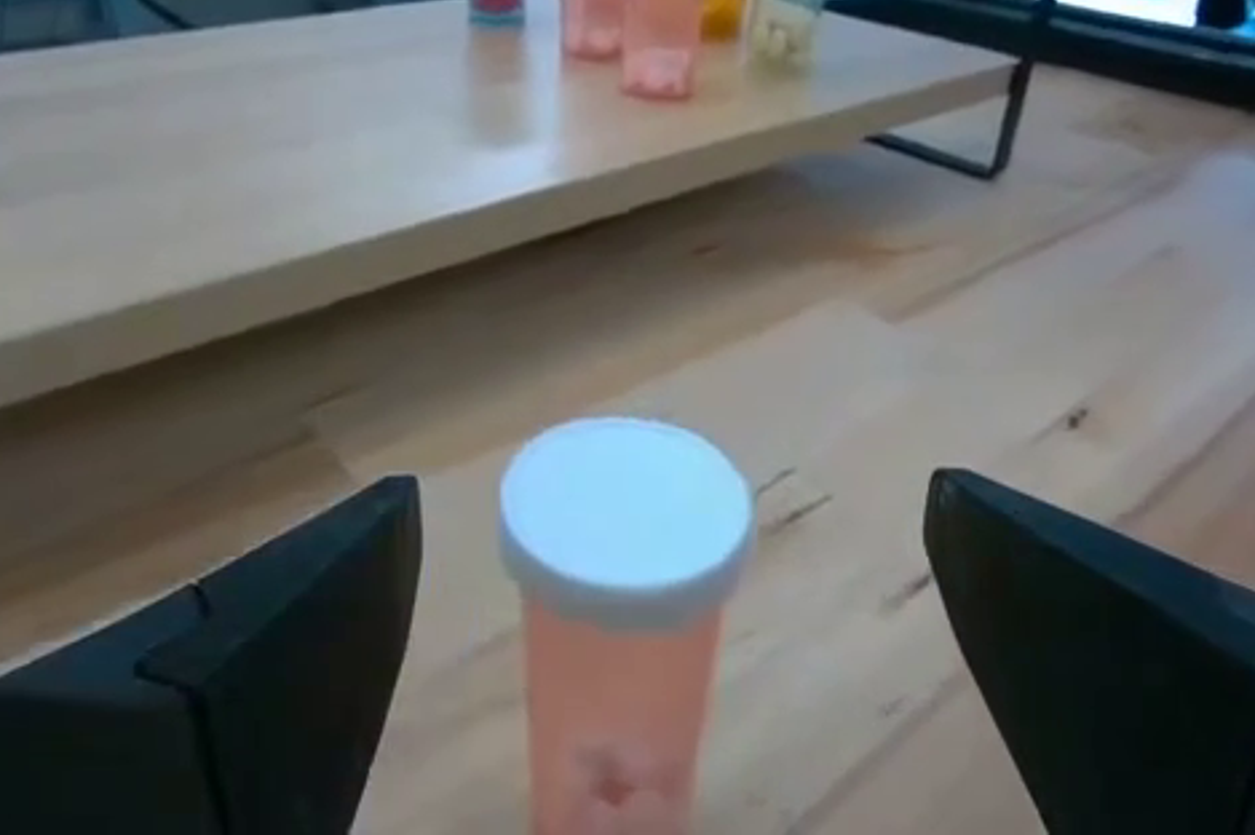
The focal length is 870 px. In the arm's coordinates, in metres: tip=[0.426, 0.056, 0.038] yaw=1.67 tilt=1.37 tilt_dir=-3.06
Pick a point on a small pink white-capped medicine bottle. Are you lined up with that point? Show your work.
Small pink white-capped medicine bottle: pixel (624, 491)
Where the gripper would land if it went straight down: (674, 512)
Offset right in the image: about -0.008 m
Offset up in the image: about -0.010 m, ignoring height (the point only appears above the landing spot because of the viewpoint)
Image right, in the arm's axes = (cos(yaw), sin(yaw)) = (cos(1.67), sin(1.67)) = (-0.099, 0.995)
Image up, in the arm's axes = (-sin(yaw), cos(yaw)) = (-0.995, -0.099)
Move = offset right * image right + offset up * image up = -0.008 * (-0.099, 0.995) + (-0.010) * (-0.995, -0.099) = (0.011, -0.007) m
New position = tip + move = (0.426, 0.056) + (0.011, -0.007) = (0.437, 0.049) m
Length of the move = sqrt(0.011^2 + (-0.007)^2) = 0.013 m
Lined up (within 0.02 m)? 0.013 < 0.02, so yes
